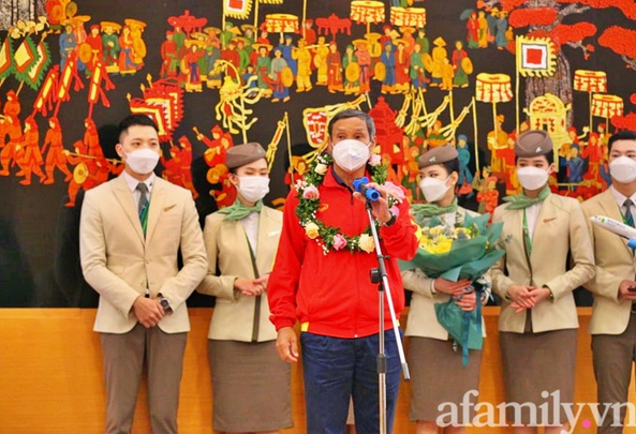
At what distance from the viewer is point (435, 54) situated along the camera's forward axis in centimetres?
1195

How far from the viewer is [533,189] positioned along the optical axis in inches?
436

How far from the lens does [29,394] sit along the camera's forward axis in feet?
35.7

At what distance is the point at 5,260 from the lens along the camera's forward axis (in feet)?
36.2

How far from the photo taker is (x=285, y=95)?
1161cm

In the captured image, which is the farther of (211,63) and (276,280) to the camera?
(211,63)

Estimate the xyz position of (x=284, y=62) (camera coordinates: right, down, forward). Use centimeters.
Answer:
(-22, -104, 1161)

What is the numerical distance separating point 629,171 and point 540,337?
48.2 inches

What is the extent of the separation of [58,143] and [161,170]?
2.29ft

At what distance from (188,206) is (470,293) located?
6.05 ft

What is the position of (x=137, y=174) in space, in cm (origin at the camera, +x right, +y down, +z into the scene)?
(-112, -27, 1065)

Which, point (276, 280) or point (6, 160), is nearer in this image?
point (276, 280)

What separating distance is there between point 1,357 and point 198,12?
2628 millimetres

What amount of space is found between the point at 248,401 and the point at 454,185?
1.98 meters

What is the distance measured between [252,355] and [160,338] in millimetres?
634

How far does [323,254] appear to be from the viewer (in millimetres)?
7473

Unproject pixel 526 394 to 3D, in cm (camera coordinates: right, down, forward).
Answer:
(133, 114, 1102)

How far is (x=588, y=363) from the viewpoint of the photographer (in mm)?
11898

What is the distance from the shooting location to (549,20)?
12255 millimetres

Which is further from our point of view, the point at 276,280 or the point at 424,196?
the point at 424,196

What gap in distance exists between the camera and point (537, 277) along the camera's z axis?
10.9 metres
